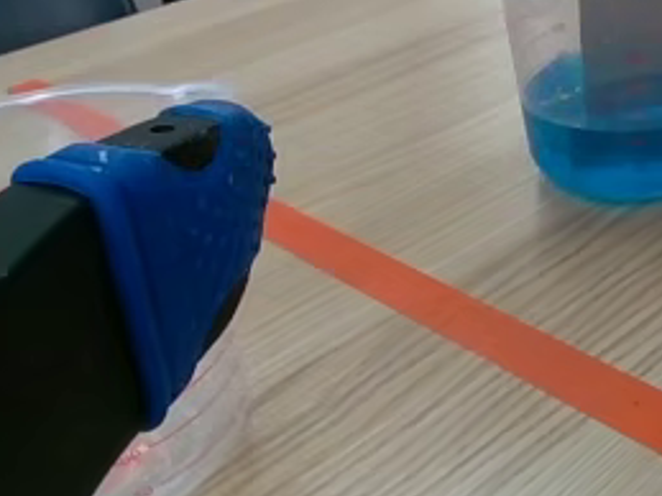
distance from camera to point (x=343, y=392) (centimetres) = 28.7
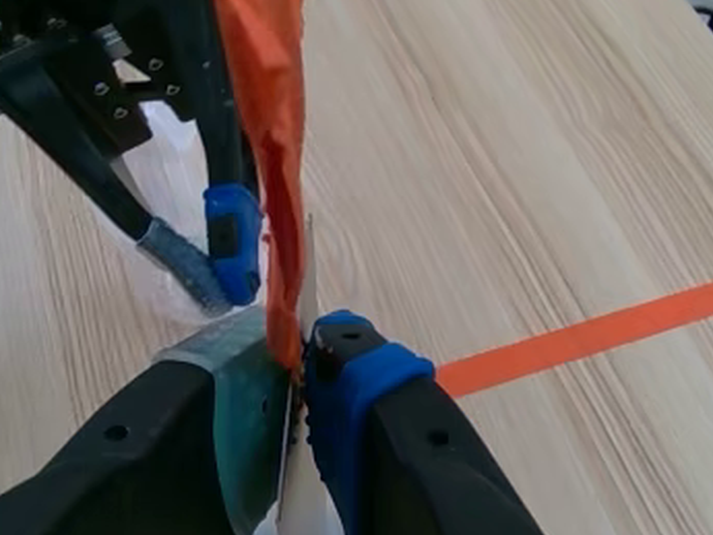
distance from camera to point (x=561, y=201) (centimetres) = 48.9
